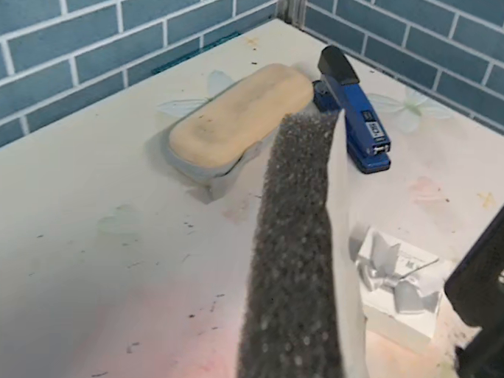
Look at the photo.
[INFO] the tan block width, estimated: 6.6 centimetres
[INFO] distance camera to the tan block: 47.4 centimetres
